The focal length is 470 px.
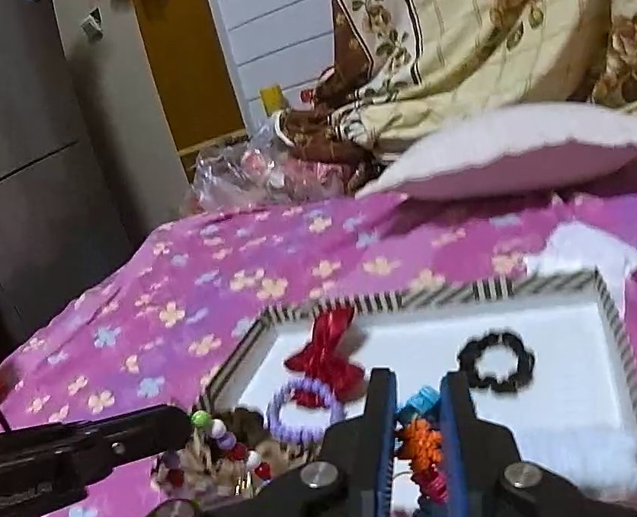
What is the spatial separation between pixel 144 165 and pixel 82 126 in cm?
35.7

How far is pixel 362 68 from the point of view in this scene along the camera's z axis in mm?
1092

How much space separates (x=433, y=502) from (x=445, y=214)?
0.567m

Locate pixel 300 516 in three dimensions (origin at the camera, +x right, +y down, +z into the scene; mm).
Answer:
(-4, 41, 67)

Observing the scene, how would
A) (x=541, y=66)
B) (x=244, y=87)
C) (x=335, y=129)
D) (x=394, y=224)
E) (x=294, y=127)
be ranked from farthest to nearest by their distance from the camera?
(x=244, y=87)
(x=294, y=127)
(x=335, y=129)
(x=541, y=66)
(x=394, y=224)

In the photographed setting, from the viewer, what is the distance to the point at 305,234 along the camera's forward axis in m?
0.768

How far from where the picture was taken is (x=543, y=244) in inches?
18.98

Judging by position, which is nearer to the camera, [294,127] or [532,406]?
[532,406]

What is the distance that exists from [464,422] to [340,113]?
1058 mm

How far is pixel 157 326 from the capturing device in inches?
24.87

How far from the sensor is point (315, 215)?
0.853m

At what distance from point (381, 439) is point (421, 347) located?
316 mm

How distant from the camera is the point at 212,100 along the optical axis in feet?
4.842

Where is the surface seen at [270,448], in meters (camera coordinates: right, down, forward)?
(-0.038, 0.133, 0.312)

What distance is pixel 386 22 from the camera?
104.1cm

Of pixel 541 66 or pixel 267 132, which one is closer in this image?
pixel 541 66

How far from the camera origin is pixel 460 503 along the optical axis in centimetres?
6.9

